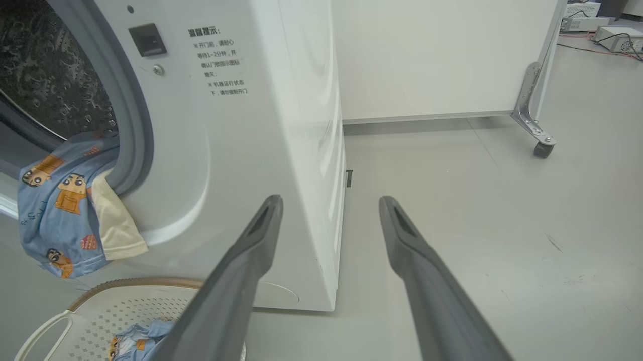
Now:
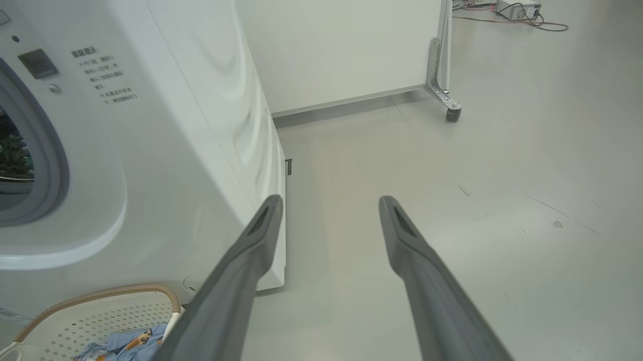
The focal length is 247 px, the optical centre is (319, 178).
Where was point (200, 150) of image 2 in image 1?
[294, 158]
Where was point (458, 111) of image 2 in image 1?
[551, 147]
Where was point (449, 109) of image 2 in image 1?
[541, 143]
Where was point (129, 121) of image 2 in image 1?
[231, 117]
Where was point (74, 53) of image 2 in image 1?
[191, 31]
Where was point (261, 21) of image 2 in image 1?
[347, 25]
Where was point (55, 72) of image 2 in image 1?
[163, 51]
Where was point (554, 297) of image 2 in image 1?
out of view
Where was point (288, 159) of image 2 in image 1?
[349, 170]
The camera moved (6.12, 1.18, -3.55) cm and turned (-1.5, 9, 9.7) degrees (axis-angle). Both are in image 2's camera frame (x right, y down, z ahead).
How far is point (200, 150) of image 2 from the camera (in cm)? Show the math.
Same point in image 1: (294, 158)
Lens distortion: small
With the camera's turn undone = (294, 158) rotated by (1.5, -9, -9.7) degrees = (250, 159)
Disparity in x = 250 − 200 = 50 px
Pixels from centre = 250 − 319 = -69 px
Depth = (focal length × move right − pixels from centre × move ahead) ÷ disparity = (247 × 6.12 − (-69) × (-3.55)) ÷ 50 = (1511.64 − 244.95) ÷ 50 = 1266.69 ÷ 50 = 25.3 cm
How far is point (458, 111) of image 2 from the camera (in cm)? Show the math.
Same point in image 1: (551, 147)
Lens distortion: too large to triangulate
Depth by eye ≈ 78.1 cm
